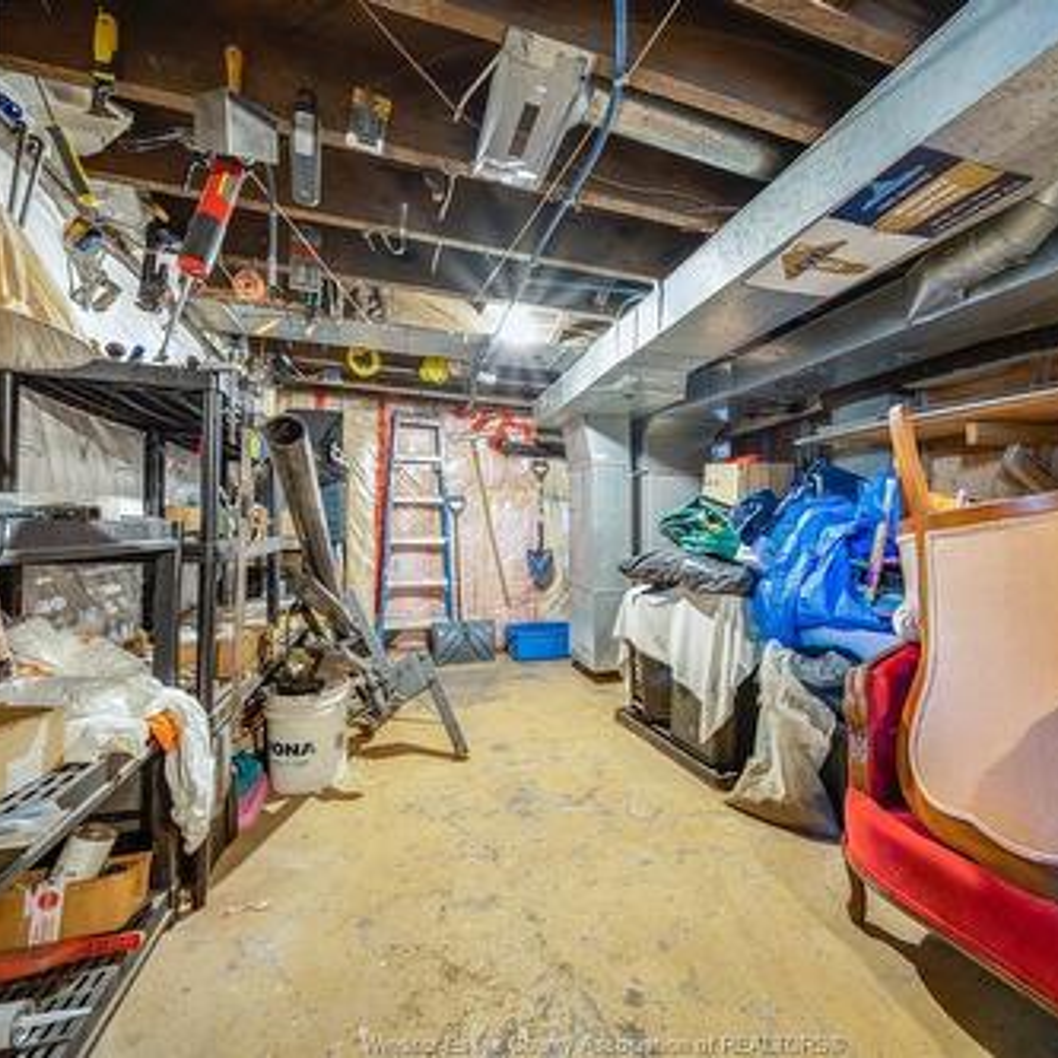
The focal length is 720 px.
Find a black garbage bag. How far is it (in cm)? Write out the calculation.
Location: (687, 573)
Edges: (621, 563), (751, 579)
Span in pixels = √((751 - 621)² + (579 - 563)²) = 131 px
Actual span ≈ 45.5 cm
Distance from the camera = focal length · actual span / span in pixels = 720 · 45.5 / 131 = 250.1 cm
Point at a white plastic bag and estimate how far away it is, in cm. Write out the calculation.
Location: (789, 754)
Edges: (776, 643), (792, 827)
Span in pixels = √((792 - 776)² + (827 - 643)²) = 185 px
Actual span ≈ 51.9 cm
Distance from the camera = focal length · actual span / span in pixels = 720 · 51.9 / 185 = 202.0 cm
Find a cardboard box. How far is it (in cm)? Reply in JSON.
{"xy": [77, 907], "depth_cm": 148.0}
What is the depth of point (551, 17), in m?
1.369
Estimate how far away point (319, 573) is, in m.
2.480
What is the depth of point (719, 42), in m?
1.481
